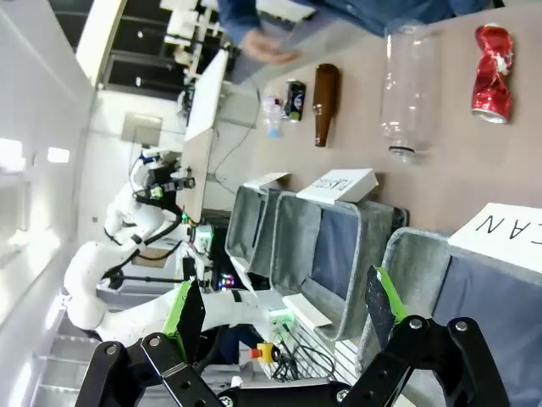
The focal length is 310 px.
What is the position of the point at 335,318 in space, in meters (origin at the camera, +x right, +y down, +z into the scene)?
(0.128, 0.191, 0.530)

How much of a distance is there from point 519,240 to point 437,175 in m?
0.20

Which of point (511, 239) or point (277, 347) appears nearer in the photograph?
point (511, 239)

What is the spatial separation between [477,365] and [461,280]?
301 millimetres

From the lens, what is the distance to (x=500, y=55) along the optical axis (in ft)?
0.82

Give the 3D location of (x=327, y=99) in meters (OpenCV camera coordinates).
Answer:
(0.127, -0.232, 0.596)

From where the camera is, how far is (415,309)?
1.154ft

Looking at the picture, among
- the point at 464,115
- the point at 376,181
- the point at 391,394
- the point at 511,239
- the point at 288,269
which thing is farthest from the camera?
the point at 288,269

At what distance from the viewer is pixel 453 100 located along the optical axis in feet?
1.15

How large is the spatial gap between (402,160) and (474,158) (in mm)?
132

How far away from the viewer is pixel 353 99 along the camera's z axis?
57.1cm

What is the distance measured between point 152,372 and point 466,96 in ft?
1.45

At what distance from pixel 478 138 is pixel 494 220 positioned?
0.14 meters

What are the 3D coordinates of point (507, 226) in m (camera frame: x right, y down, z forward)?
(0.217, 0.012, 0.216)

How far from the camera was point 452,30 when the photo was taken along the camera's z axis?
334 millimetres

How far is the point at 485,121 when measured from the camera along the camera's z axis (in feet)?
0.99

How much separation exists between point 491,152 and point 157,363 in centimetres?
38.9

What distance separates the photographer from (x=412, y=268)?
34.0 centimetres

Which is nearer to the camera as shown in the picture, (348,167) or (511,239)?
(511,239)

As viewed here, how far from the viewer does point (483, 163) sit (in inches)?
12.07

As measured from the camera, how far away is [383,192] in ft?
1.57

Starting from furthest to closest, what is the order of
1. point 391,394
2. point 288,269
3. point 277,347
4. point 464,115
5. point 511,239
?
point 277,347 > point 288,269 > point 464,115 > point 511,239 > point 391,394

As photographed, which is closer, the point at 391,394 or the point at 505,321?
the point at 391,394
